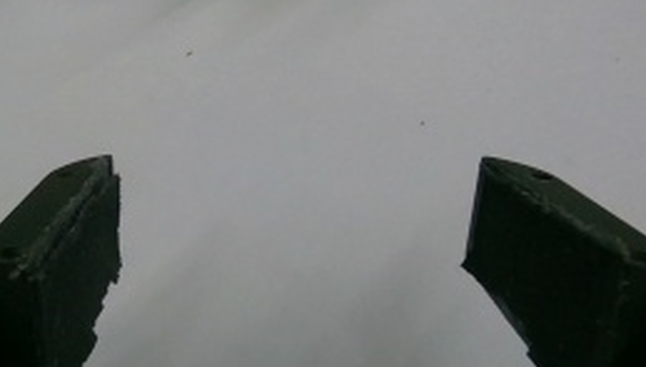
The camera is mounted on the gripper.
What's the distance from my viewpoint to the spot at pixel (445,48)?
25.4 centimetres
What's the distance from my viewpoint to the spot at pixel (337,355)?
15.8 centimetres
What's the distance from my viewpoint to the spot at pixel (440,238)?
18.4 centimetres
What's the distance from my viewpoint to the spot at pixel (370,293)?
17.1 centimetres
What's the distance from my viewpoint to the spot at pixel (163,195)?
20.3 centimetres
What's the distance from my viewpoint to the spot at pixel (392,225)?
18.8 centimetres
